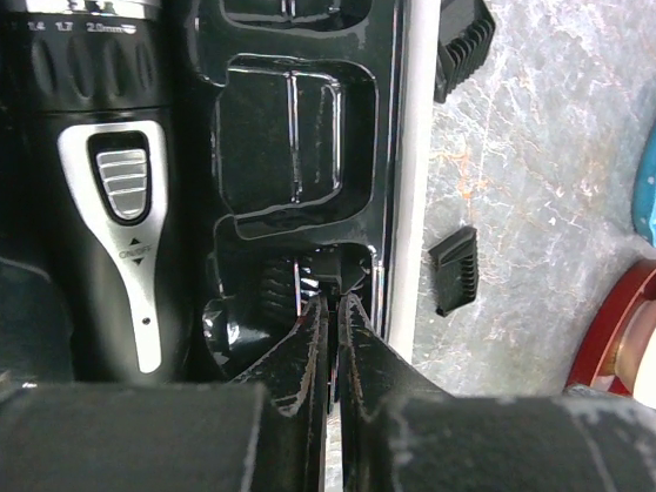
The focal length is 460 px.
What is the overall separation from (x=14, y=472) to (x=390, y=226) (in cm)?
14.9

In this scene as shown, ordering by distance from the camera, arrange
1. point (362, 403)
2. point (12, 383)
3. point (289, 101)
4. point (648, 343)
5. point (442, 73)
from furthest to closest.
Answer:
point (648, 343) → point (442, 73) → point (289, 101) → point (12, 383) → point (362, 403)

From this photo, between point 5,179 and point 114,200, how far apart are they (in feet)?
0.075

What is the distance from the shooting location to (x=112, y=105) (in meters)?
0.107

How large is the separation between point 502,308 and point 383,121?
0.863 feet

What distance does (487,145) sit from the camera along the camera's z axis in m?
0.292

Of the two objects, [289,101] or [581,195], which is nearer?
[289,101]

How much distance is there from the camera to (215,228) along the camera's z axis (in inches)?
5.29

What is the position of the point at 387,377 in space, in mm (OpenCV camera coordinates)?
(11, 24, 82)

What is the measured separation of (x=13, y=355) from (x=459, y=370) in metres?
0.310

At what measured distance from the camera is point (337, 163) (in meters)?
0.163

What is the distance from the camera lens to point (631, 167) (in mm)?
459

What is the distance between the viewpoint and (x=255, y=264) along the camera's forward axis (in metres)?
0.146

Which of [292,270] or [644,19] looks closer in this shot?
[292,270]

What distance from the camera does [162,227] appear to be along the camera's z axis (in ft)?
0.408

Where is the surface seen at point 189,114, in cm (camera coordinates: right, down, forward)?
(-3.8, -3.6, 12.7)

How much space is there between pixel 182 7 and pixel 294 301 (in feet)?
0.312

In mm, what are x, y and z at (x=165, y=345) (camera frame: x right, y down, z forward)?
(-49, 30, 140)

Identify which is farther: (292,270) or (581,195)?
(581,195)

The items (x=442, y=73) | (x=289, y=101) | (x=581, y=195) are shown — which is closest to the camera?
(x=289, y=101)

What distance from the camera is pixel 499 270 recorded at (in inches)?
13.71

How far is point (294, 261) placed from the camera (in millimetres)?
156

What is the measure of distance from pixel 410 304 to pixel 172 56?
123mm
